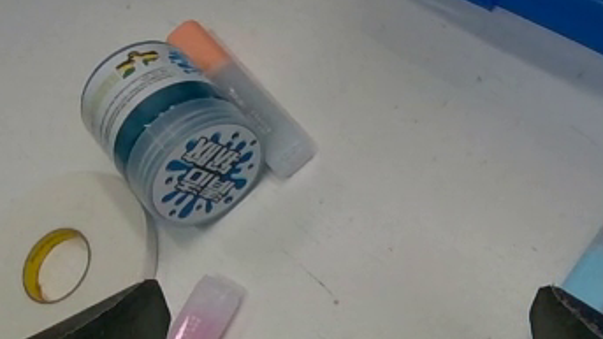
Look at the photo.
After rotating the photo 90 degrees clockwise, is the pink highlighter at (206, 317) higher or lower than the white tape roll at (72, 243)?
lower

Which side of the photo is the white tape roll at (72, 243) on, right or left?
left

